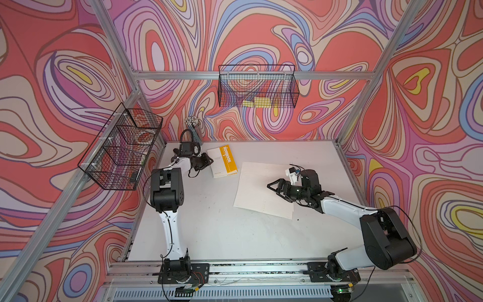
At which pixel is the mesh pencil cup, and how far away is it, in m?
(193, 122), 1.067 m
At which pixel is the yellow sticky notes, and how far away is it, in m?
(257, 102), 0.837 m
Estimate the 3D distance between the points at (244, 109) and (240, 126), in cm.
13.0
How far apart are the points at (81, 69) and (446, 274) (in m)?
1.417
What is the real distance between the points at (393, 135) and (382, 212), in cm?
51.4
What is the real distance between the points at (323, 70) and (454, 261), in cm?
88.0
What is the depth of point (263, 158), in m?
1.130
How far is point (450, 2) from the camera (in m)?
0.597
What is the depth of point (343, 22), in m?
0.768
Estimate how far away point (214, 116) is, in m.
1.112
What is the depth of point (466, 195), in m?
0.555
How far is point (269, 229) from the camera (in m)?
0.864
